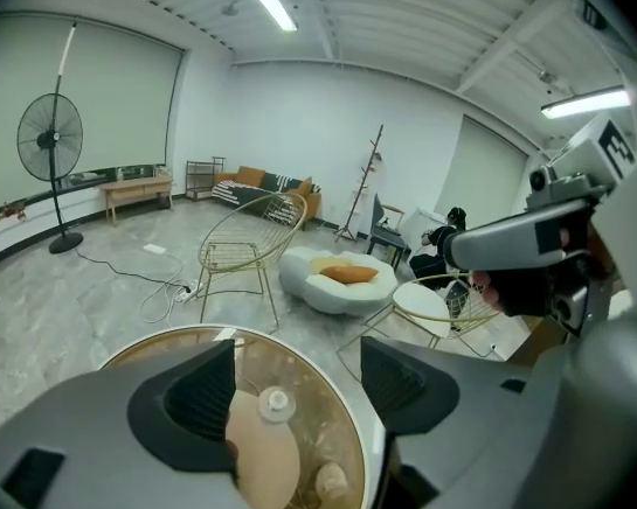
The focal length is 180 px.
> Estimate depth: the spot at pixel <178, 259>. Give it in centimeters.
About 121.6 cm.
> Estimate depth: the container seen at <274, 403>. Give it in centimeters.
About 23.0 cm.
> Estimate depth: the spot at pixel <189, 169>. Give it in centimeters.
About 246.9 cm.
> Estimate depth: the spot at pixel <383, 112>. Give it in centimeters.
About 225.2 cm.
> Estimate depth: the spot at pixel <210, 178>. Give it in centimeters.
About 298.1 cm.
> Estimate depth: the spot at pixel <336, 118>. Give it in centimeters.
About 241.9 cm.
